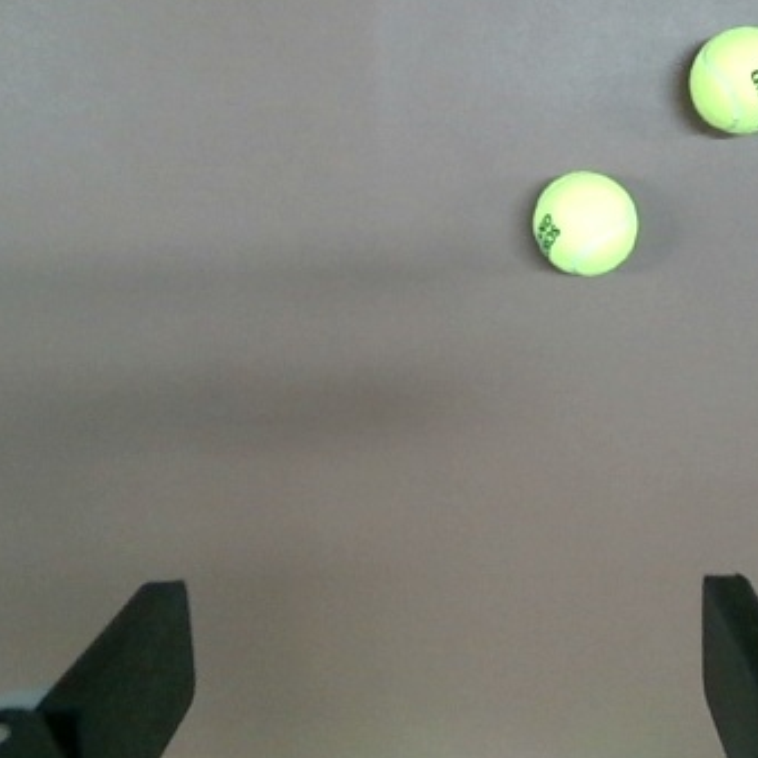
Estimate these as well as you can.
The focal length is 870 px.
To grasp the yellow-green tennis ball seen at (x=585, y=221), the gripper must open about 6.7 centimetres.
